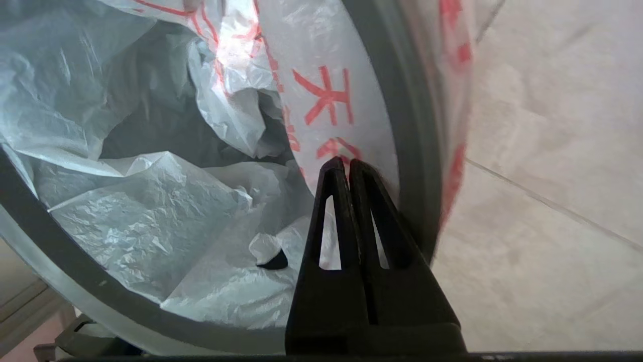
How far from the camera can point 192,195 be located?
0.217 metres

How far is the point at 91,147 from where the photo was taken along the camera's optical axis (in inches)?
8.02

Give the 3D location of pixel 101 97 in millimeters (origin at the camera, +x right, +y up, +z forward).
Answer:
(-144, 54, 208)

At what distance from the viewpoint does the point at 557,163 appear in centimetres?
33.2

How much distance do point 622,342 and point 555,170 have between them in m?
0.265

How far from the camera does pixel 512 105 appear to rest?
1.041 ft

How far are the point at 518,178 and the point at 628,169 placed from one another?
94 mm

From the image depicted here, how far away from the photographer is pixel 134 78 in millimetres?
221

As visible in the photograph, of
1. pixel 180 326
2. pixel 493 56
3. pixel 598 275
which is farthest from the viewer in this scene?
pixel 598 275

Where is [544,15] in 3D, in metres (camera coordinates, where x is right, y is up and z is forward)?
(0.188, 0.141, 0.272)

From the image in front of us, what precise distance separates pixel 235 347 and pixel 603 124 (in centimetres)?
36.5

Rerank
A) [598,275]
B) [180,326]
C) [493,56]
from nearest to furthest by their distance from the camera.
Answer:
[180,326], [493,56], [598,275]

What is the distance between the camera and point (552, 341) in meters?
0.442

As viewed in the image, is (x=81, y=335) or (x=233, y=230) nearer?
(x=233, y=230)

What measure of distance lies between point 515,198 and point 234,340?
1.093 feet

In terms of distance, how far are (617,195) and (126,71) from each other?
45.7 centimetres

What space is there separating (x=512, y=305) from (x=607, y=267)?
120 millimetres

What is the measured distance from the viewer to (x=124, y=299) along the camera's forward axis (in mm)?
198

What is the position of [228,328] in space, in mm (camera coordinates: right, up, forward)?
(-54, -83, 184)

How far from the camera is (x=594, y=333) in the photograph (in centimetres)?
41.5

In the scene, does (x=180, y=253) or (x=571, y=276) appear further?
(x=571, y=276)

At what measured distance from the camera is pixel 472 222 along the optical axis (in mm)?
397

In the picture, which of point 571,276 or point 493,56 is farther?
point 571,276
